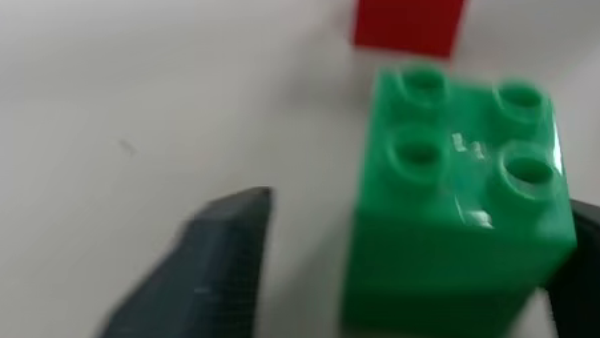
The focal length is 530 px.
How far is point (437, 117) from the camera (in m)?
0.092
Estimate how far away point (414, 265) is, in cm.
8.5
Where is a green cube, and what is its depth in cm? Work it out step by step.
Position in the image: (456, 205)
Endpoints: (358, 193), (574, 224)
Span in the image = sqrt((574 - 358)^2 + (224 - 193)^2) = 218 px
Actual span ≈ 3.3 cm
Depth = focal length * actual span / span in the image = 530 * 3.3 / 218 = 8.0 cm
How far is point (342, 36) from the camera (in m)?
0.174
